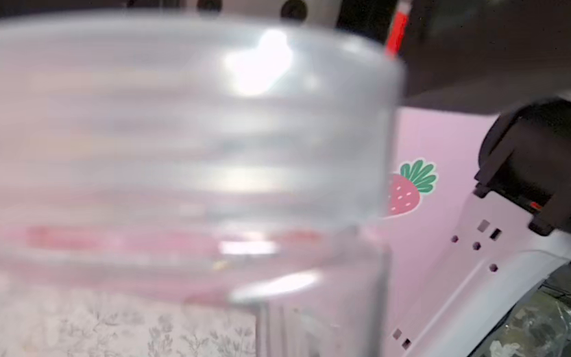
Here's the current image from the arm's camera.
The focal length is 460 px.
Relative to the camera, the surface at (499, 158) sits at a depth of 15 in.
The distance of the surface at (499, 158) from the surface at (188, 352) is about 14 in.
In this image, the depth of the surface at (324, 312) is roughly 4 in.
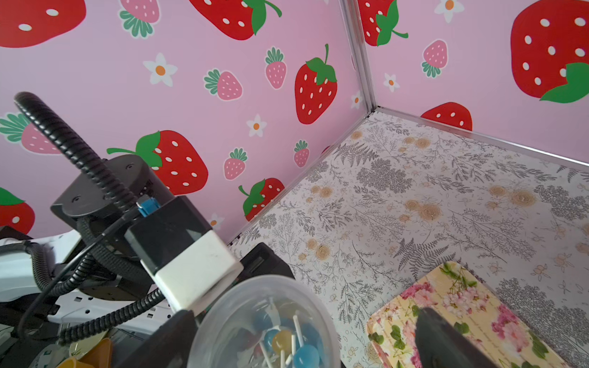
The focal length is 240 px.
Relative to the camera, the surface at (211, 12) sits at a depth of 22 in.
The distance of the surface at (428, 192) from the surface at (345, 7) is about 21 in.
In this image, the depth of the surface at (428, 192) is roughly 22 in.
